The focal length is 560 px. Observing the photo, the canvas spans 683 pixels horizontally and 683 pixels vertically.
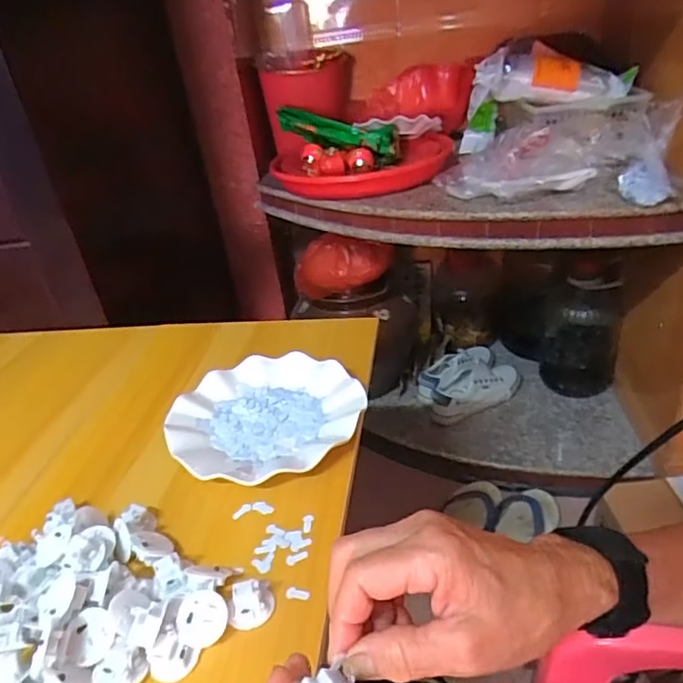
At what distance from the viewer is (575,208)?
0.850m

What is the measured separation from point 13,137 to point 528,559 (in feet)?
2.328

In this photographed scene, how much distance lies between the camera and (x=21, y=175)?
692mm

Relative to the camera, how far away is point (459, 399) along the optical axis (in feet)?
3.987

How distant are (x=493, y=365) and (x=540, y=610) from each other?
3.655ft

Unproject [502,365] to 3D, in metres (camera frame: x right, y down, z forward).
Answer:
(0.387, 0.057, 1.342)

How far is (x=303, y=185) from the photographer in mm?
1025

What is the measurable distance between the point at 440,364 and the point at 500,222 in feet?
1.710

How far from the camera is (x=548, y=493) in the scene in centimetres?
111.7

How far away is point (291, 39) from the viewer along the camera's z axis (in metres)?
1.230

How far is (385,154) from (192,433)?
71.9 centimetres

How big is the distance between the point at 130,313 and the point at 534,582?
128.4 cm

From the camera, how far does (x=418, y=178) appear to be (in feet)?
3.259

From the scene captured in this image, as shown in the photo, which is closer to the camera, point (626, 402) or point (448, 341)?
point (626, 402)

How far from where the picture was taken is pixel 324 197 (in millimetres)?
1025

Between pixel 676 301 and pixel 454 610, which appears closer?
pixel 454 610

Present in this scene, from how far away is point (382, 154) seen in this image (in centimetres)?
106.1

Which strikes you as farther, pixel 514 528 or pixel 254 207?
pixel 254 207

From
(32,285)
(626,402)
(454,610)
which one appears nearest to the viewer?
(454,610)

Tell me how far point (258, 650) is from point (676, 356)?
1015 millimetres

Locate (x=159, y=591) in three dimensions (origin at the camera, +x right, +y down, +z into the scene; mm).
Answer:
(-131, 179, 402)

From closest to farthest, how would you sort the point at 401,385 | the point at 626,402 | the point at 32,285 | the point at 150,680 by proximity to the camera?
the point at 150,680 → the point at 32,285 → the point at 626,402 → the point at 401,385

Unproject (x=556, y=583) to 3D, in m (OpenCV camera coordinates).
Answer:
(0.105, 0.118, 0.272)
